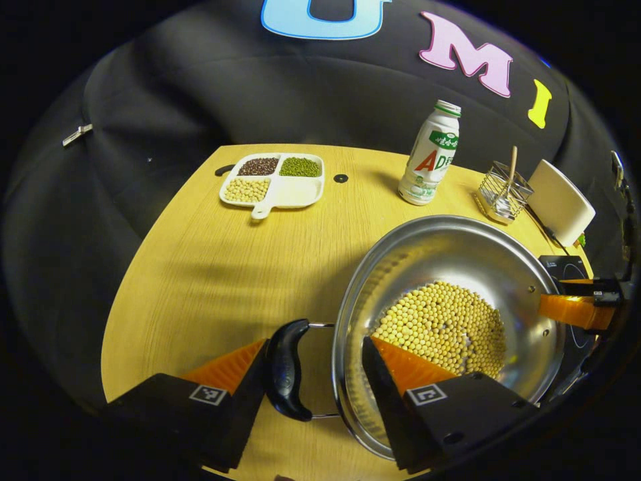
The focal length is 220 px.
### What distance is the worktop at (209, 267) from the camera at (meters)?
Somewhere near 0.221 meters.

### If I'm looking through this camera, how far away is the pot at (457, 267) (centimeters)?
Roughly 21.0 centimeters.

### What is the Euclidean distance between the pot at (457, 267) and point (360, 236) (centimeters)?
approx 12.9 centimeters

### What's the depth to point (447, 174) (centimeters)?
Roughly 43.2 centimeters.

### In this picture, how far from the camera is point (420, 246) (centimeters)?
I'd say 19.1 centimeters.

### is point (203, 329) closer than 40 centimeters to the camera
yes

